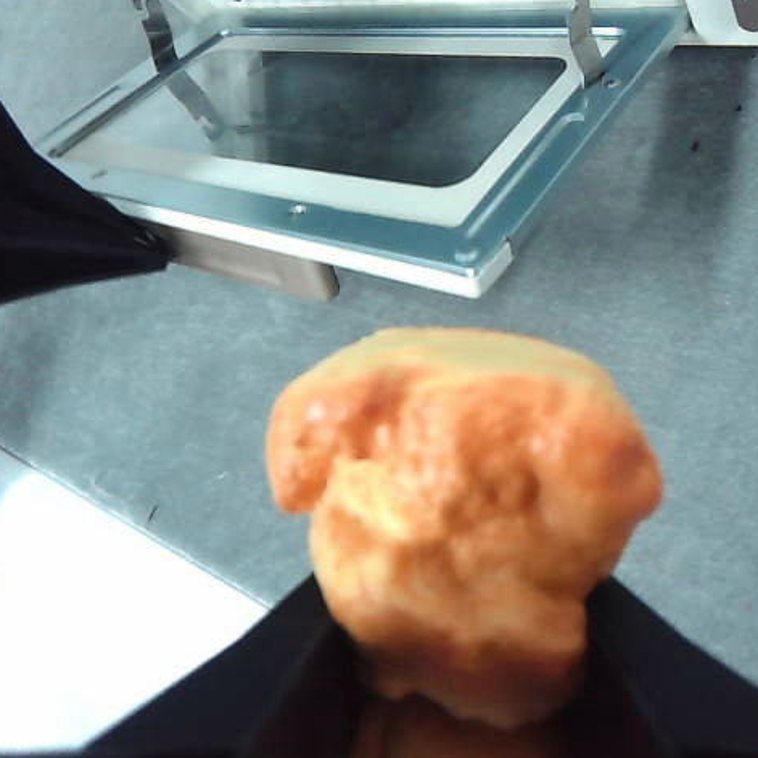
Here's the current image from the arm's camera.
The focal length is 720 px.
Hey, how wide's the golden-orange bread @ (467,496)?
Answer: 4.2 centimetres wide.
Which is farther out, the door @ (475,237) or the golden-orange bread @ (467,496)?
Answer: The more distant is the door.
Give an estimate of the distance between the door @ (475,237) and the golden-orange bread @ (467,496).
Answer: That's roughly 14.4 centimetres.
